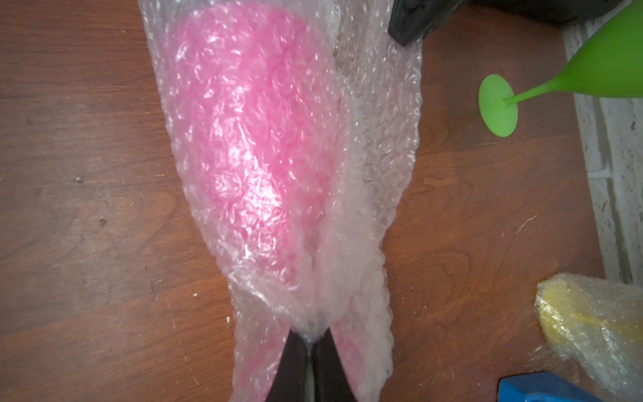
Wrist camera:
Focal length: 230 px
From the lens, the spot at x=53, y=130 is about 0.126 m away.
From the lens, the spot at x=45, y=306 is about 0.122 m away.
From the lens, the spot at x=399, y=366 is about 0.199 m away.
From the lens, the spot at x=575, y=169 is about 0.330 m away.
